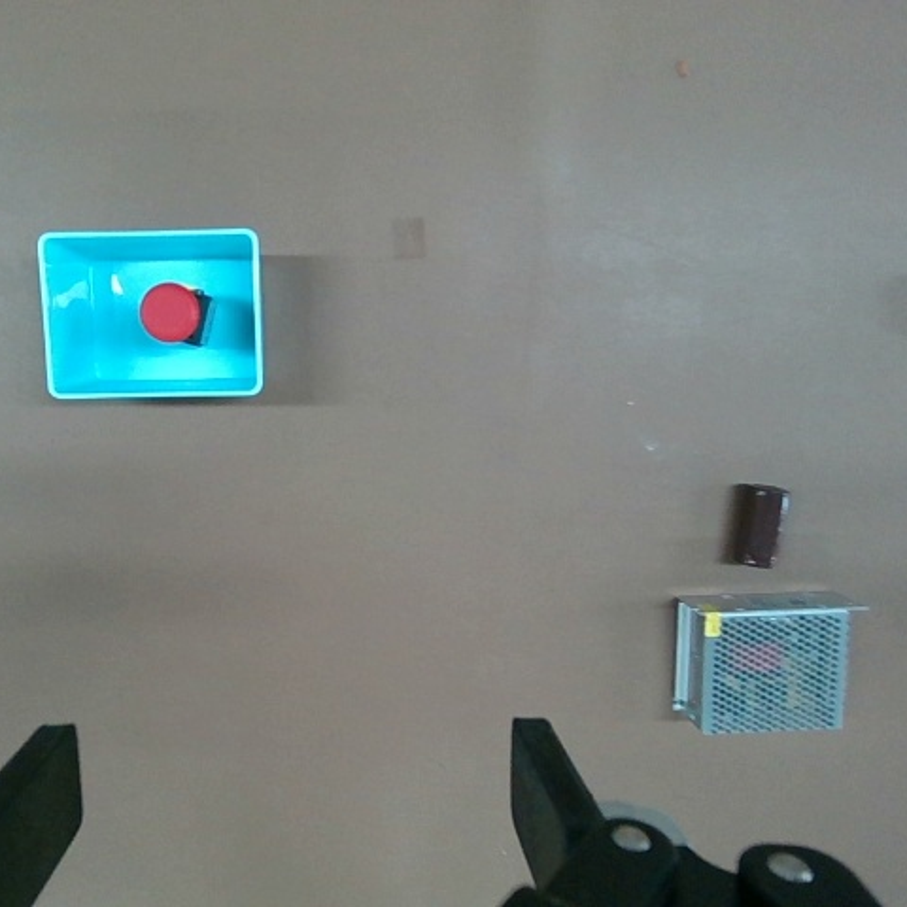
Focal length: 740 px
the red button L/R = Left.
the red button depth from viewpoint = 47.2 centimeters.
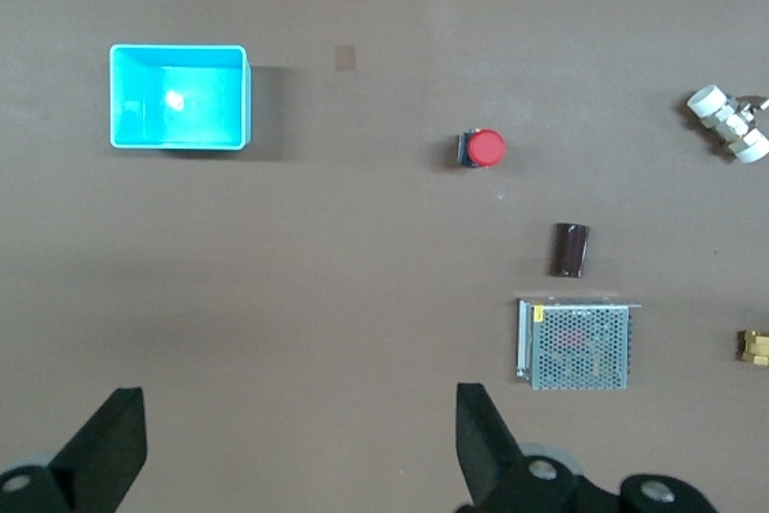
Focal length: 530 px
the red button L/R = Right.
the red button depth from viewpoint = 54.1 centimeters.
